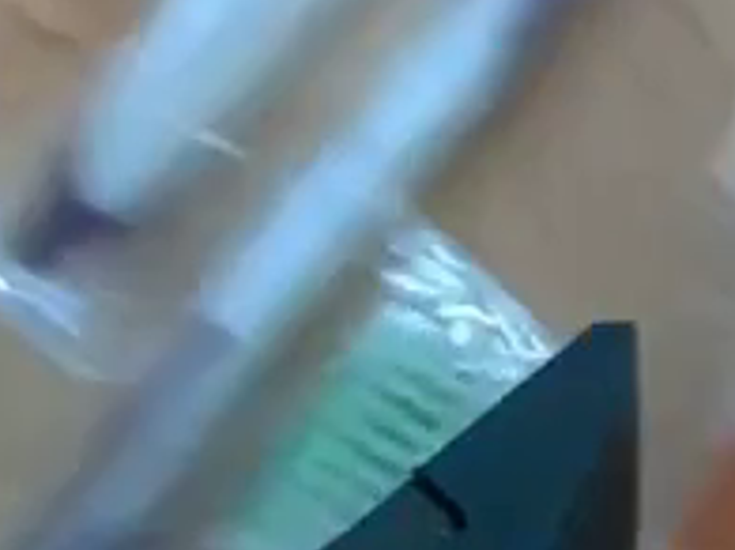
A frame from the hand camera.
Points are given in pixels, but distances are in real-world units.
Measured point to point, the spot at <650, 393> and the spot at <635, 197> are 2 centimeters apart.
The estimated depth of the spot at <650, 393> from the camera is 12 centimeters.
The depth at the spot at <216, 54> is 15 centimeters.
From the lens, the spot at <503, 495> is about 7 centimeters away.
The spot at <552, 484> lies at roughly 7 centimeters from the camera.
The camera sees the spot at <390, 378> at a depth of 13 centimeters.
